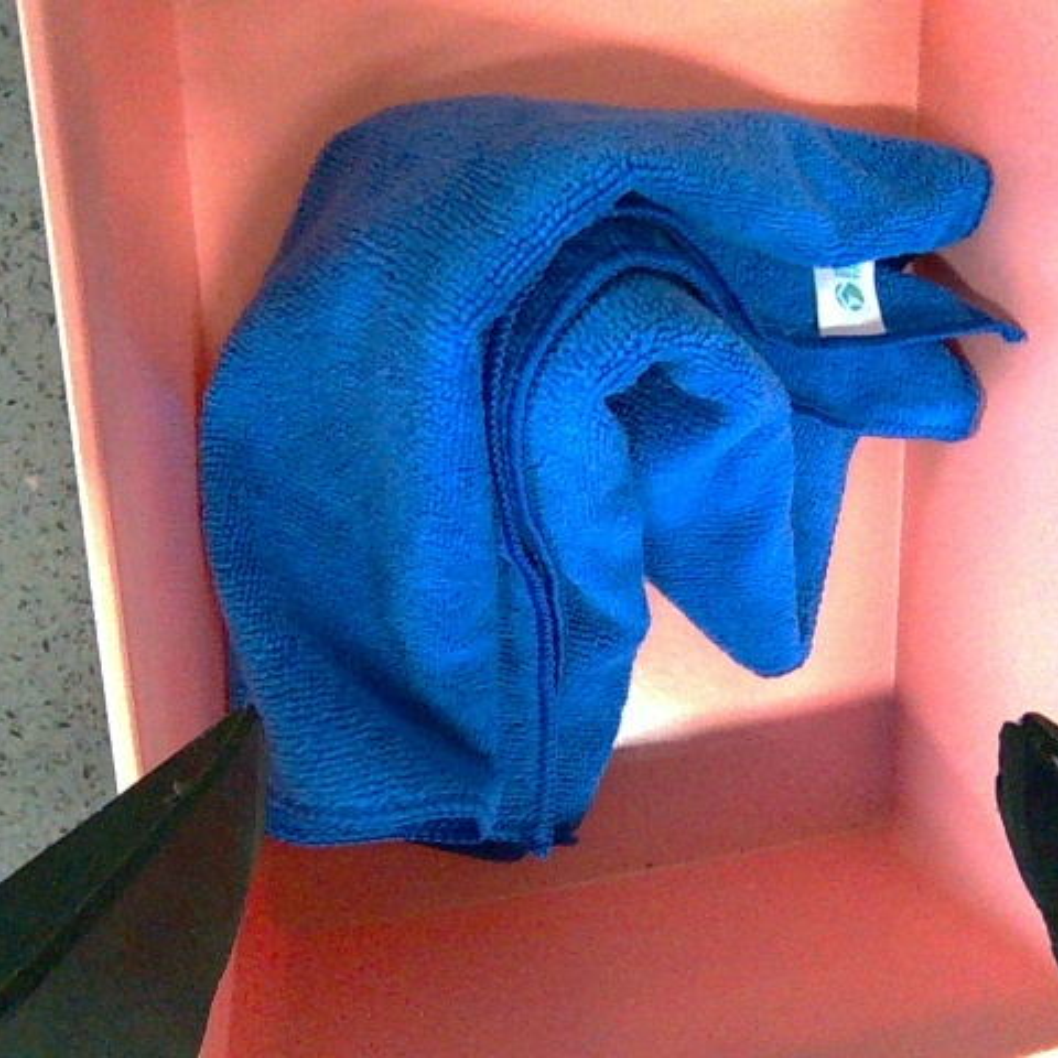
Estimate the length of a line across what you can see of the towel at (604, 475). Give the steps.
True size ≈ 19.5 cm
Endpoints: (584, 813), (627, 111)
Apparent size = sqrt((627 - 584)^2 + (813 - 111)^2) = 703 px
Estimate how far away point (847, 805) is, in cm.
31.2
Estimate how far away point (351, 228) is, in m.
0.203
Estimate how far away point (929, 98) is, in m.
0.269
